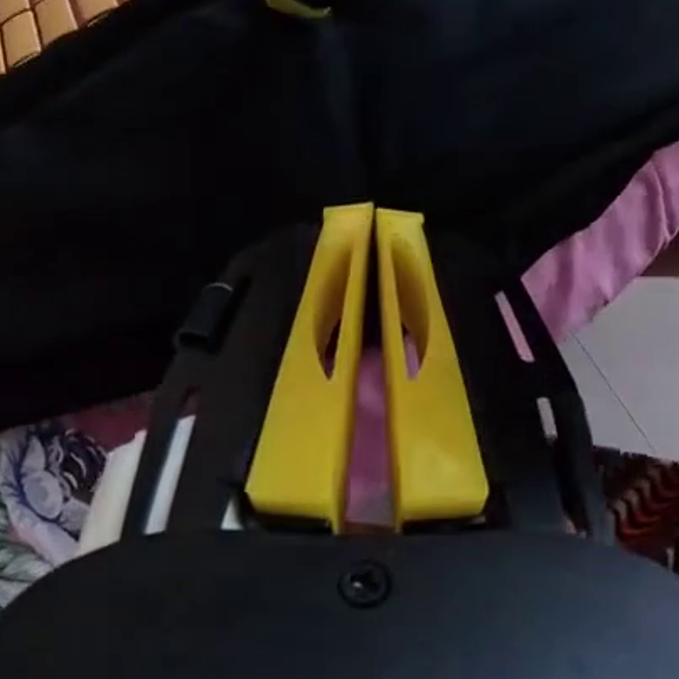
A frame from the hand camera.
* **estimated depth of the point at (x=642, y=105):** 17.8 centimeters
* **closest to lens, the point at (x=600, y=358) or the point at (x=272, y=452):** the point at (x=272, y=452)
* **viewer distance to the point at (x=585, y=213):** 19.2 centimeters
